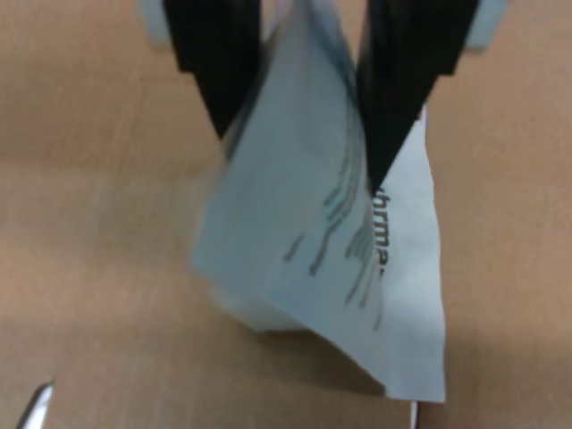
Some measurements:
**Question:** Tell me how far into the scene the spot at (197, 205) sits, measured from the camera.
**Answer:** Its depth is about 13.1 cm.

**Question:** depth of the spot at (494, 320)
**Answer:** The camera is 12.3 cm from the spot at (494, 320).

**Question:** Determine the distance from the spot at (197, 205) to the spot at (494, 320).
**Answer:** Roughly 7.3 cm in a straight line.

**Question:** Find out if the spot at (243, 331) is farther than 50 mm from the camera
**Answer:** Yes.

